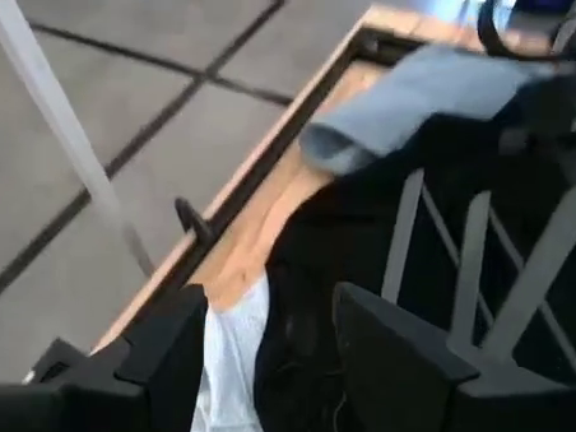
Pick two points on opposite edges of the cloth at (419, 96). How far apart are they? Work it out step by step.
Actual size ~ 30.8 cm
Edges: (300, 142), (513, 61)
Apparent size = sqrt((513 - 300)**2 + (142 - 61)**2) = 228 px
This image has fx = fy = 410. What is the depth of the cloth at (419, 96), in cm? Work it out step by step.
Distance from the camera = focal length * actual size / apparent size = 410 * 30.8 / 228 = 55.4 cm
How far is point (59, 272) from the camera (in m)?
1.586
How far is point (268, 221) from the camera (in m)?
0.553
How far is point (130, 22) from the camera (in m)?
2.780
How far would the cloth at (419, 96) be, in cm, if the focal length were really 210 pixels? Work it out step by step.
Distance from the camera = focal length * actual size / apparent size = 210 * 30.8 / 228 = 28.4 cm
